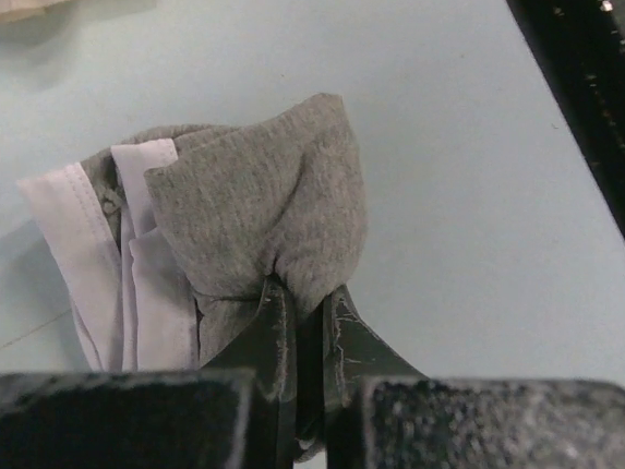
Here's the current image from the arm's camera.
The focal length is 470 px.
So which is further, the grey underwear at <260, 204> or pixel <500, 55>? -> I think pixel <500, 55>.
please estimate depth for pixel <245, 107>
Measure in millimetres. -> Looks like 176 millimetres.
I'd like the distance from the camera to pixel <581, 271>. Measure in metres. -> About 0.177 metres.
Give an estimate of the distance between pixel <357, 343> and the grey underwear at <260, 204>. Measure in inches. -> They're about 2.2 inches apart.
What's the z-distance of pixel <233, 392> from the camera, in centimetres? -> Approximately 3.6 centimetres.
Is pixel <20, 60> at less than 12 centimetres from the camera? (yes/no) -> No.
